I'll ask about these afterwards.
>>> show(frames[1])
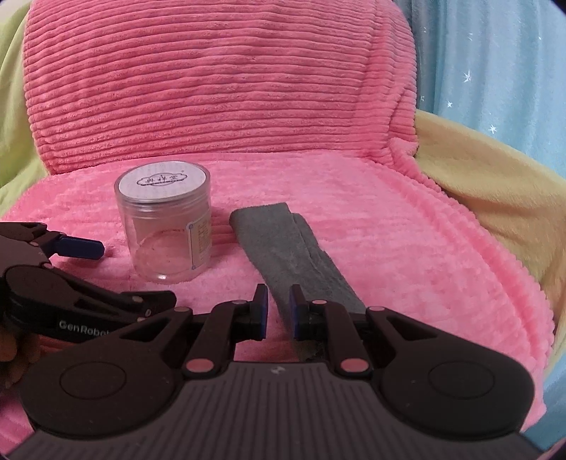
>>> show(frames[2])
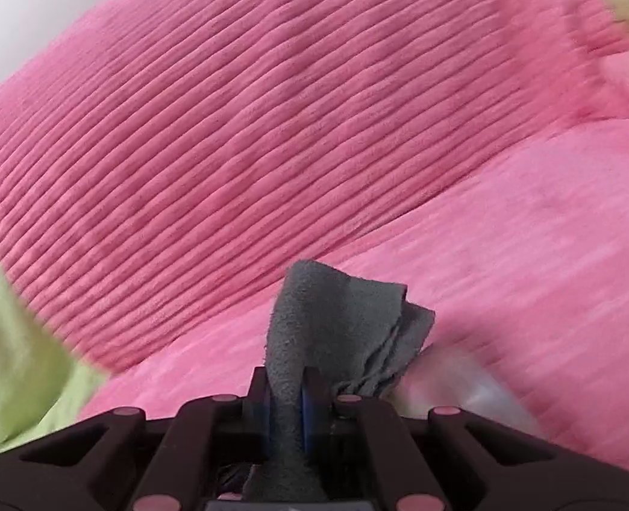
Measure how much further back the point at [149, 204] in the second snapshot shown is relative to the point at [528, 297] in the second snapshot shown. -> Just about 211 millimetres.
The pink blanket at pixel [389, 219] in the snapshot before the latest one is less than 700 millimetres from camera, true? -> Yes
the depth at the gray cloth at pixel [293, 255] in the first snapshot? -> It's about 227 millimetres away.
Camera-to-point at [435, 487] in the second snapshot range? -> 60 millimetres.
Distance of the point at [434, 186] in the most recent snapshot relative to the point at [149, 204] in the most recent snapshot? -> roughly 327 millimetres
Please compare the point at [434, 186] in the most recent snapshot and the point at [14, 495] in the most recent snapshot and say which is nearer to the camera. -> Closer: the point at [14, 495] in the most recent snapshot
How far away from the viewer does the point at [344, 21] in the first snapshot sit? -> It's roughly 419 millimetres from the lens.
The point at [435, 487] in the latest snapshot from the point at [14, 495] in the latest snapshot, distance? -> ~63 millimetres
